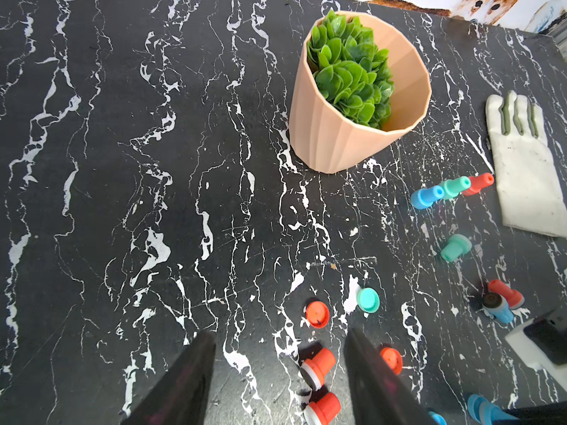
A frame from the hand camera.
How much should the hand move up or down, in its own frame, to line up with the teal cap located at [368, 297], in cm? 13.2 cm down.
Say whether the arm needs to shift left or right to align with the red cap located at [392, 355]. Right.
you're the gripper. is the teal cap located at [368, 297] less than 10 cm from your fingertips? Nope.
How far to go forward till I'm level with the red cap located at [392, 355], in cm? 11.2 cm.
